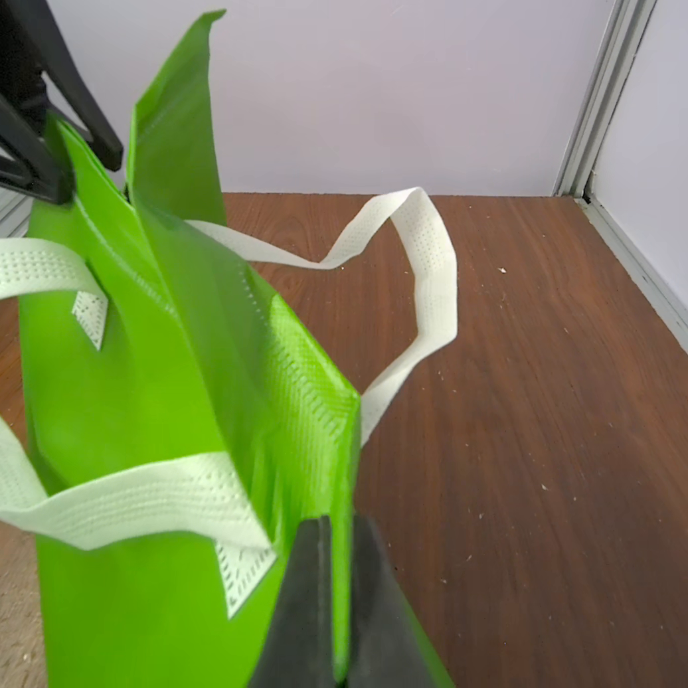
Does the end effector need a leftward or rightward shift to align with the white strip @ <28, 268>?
left
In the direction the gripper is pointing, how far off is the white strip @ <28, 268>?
6.1 cm
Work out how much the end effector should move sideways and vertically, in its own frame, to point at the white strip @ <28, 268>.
left 8.8 cm, up 3.3 cm
